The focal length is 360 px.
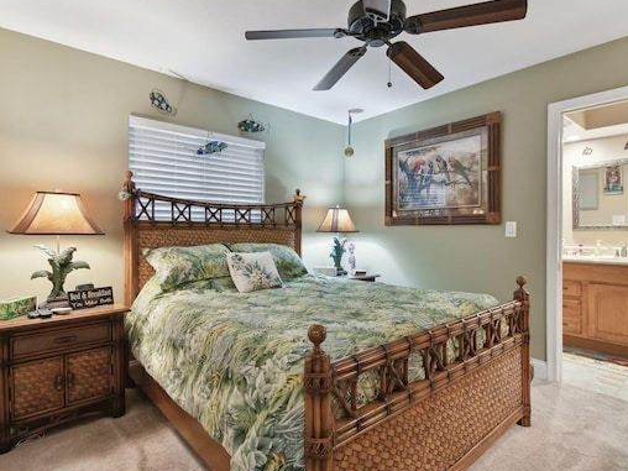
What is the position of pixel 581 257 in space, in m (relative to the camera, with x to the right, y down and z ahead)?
(2.91, 0.24, 3.92)

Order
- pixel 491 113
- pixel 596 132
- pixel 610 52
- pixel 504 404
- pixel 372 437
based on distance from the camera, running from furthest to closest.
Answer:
1. pixel 596 132
2. pixel 491 113
3. pixel 610 52
4. pixel 504 404
5. pixel 372 437

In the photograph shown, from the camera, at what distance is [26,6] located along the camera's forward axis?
7.70 ft

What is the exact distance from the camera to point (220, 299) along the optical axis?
2.37 meters

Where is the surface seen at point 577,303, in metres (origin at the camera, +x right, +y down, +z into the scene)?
(2.84, 0.73, 3.88)

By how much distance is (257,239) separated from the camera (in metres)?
3.72

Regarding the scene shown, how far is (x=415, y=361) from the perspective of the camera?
1591 millimetres

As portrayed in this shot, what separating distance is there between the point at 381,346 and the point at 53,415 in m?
2.12

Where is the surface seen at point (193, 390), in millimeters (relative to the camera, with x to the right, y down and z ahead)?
(-591, 759, 1783)

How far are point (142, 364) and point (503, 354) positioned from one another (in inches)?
89.2

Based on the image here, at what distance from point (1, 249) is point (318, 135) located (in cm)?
327

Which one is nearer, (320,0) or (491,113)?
(320,0)

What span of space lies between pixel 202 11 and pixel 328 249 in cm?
292

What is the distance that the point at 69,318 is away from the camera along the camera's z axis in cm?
223

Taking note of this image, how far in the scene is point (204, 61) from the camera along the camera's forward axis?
3.05 metres

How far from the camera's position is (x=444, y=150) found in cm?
377

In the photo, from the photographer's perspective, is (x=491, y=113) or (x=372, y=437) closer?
(x=372, y=437)

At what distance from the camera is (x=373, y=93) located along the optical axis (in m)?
3.71

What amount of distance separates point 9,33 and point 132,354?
2.46m

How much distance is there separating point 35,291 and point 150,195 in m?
1.08

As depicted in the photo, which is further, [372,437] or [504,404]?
[504,404]

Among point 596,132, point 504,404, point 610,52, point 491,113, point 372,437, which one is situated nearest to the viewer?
point 372,437

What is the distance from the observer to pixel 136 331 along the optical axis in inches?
101
